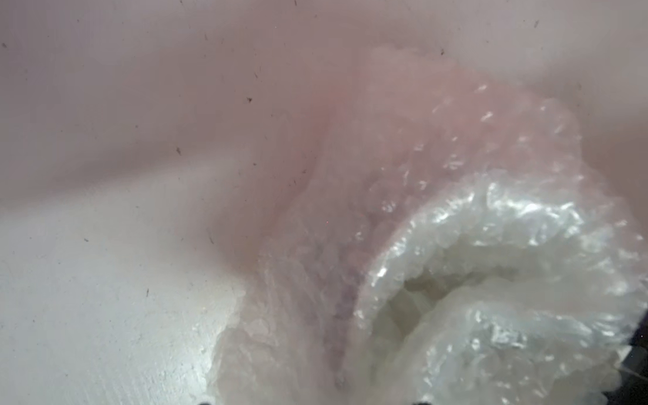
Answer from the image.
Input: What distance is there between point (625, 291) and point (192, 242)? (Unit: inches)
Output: Roughly 5.9 inches.
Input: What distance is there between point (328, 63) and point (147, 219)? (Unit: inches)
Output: Roughly 3.8 inches.
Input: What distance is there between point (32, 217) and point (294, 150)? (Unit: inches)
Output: Roughly 4.1 inches.
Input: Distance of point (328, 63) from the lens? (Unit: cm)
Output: 17.0 centimetres or so.
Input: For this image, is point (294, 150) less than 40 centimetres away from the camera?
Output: yes
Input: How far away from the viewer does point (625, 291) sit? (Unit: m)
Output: Roughly 0.114 metres.
